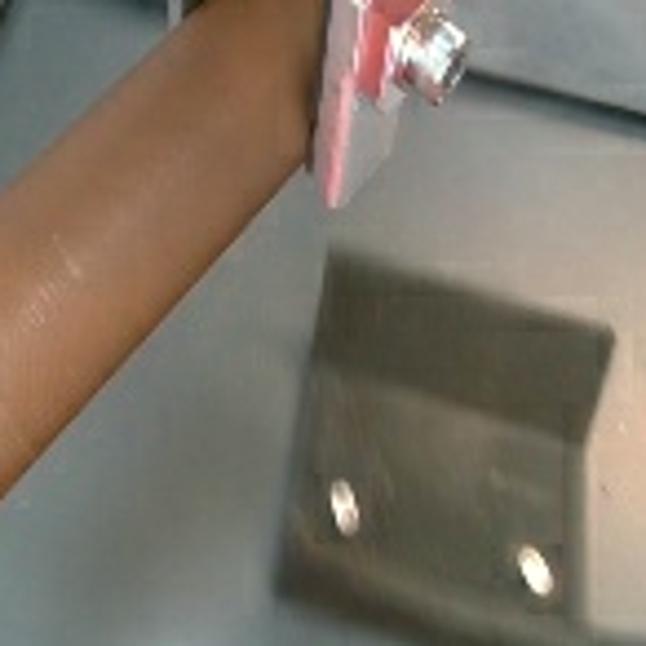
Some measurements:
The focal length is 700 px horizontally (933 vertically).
**Need depth of the surface at x=192, y=112 from the camera. Reply in plain English.**
The distance between the camera and the surface at x=192, y=112 comes out to 0.131 m.

**How much distance separates the camera from the surface at x=497, y=621? Reply in plain English.**
Seen from the camera, the surface at x=497, y=621 lies at a depth of 0.235 m.

**I'd like the distance from the camera to the surface at x=484, y=2. Reply in plain English.**
As far as I can tell, the surface at x=484, y=2 is 0.374 m from the camera.

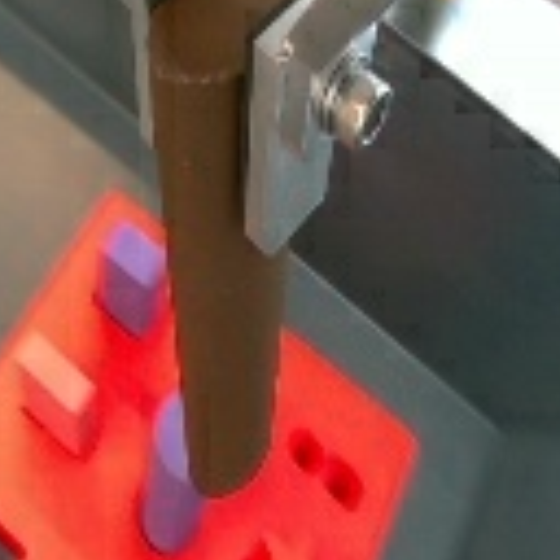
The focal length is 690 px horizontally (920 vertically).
**Need depth of the surface at x=41, y=247 from the camera. Reply in plain English.**
The distance between the camera and the surface at x=41, y=247 comes out to 0.474 m.

**How much distance separates the camera from the surface at x=522, y=531? Reply in plain English.**
Seen from the camera, the surface at x=522, y=531 lies at a depth of 0.452 m.

**I'd like the distance from the camera to the surface at x=168, y=304. Reply in plain English.**
As far as I can tell, the surface at x=168, y=304 is 0.427 m from the camera.

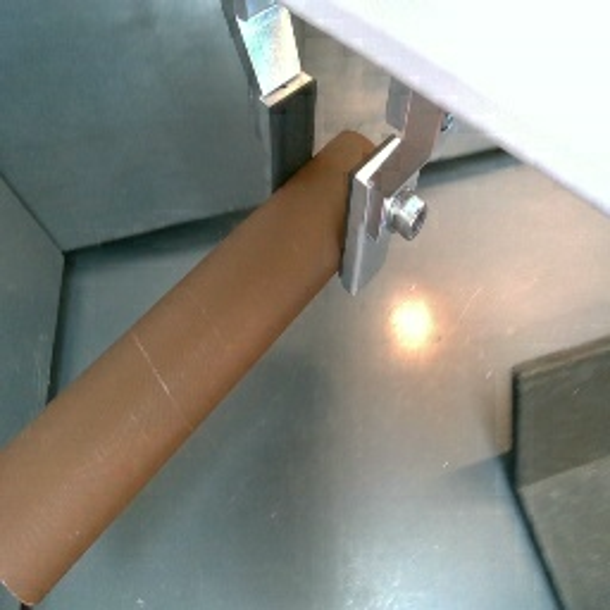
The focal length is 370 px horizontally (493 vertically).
**Need depth of the surface at x=530, y=265 from the camera. Reply in plain English.**
The distance between the camera and the surface at x=530, y=265 comes out to 0.215 m.

**How much distance separates the camera from the surface at x=115, y=449? Reply in plain English.**
Seen from the camera, the surface at x=115, y=449 lies at a depth of 0.112 m.

**I'd like the distance from the camera to the surface at x=210, y=34. Reply in plain English.**
As far as I can tell, the surface at x=210, y=34 is 0.211 m from the camera.

